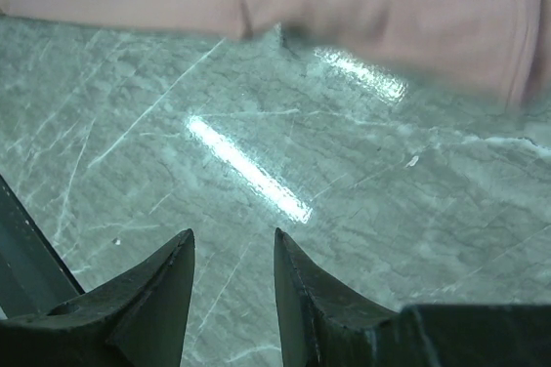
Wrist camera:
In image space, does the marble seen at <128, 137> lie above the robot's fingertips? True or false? True.
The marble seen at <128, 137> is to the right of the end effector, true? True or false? False.
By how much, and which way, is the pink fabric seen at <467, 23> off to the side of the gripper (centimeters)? right 12.6
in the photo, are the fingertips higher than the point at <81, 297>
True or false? True.
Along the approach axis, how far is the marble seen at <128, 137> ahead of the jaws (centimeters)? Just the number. 18.2
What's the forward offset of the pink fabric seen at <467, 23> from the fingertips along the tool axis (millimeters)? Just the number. 124
